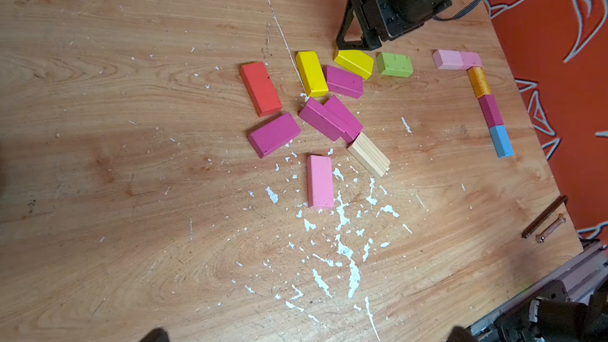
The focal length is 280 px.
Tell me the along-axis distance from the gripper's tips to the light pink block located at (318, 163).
25.3 cm.

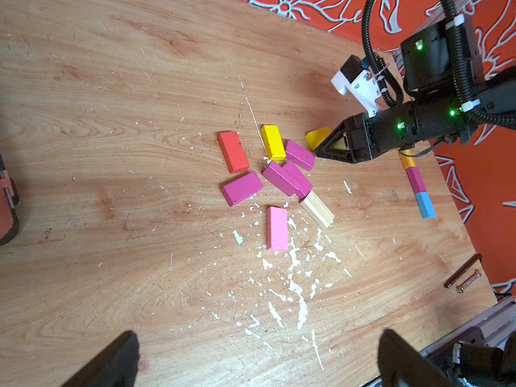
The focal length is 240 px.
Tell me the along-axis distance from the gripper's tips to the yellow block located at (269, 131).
35.6 cm.

